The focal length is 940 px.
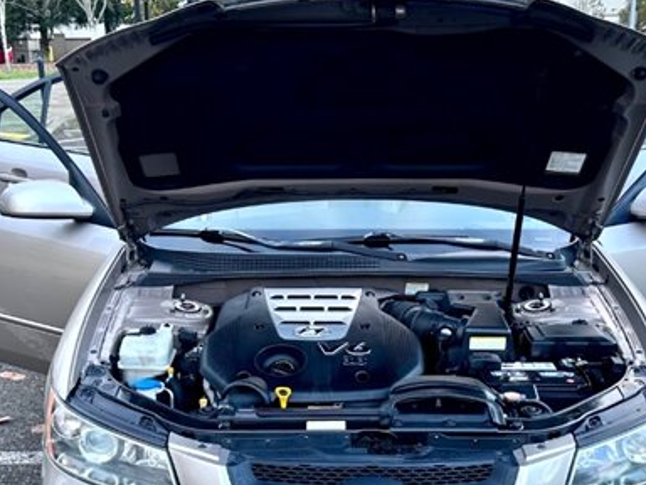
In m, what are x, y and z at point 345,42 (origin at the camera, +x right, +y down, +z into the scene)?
(0.07, -0.60, 2.93)

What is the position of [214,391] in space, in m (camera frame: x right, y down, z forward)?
(-0.32, 0.44, 2.77)

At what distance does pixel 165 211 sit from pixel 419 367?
44.0 inches

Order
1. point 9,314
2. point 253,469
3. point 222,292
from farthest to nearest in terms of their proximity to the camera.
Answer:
point 9,314 > point 222,292 > point 253,469

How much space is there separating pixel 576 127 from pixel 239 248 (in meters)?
1.22

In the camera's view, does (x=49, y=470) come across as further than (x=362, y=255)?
No

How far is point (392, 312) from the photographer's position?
10.5 ft

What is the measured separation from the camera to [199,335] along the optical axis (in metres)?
3.04

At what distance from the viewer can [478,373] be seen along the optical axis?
2.86 m

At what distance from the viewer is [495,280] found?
3.22 metres

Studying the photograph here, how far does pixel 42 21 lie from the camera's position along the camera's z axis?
1909 inches

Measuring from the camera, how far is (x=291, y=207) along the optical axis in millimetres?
3613

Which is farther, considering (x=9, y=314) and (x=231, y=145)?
(x=9, y=314)

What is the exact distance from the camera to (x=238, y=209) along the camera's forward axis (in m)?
3.56

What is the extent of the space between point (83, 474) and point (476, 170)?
1775 millimetres

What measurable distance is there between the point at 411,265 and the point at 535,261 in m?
0.43

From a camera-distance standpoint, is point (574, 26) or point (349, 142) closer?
point (574, 26)

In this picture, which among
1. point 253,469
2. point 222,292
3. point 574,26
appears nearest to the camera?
point 253,469

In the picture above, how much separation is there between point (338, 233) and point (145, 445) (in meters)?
1.38

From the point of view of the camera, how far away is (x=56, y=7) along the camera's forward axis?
47807 mm

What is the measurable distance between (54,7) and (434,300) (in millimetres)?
48013

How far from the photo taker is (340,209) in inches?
141

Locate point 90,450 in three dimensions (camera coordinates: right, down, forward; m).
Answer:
(-0.60, 0.53, 2.37)
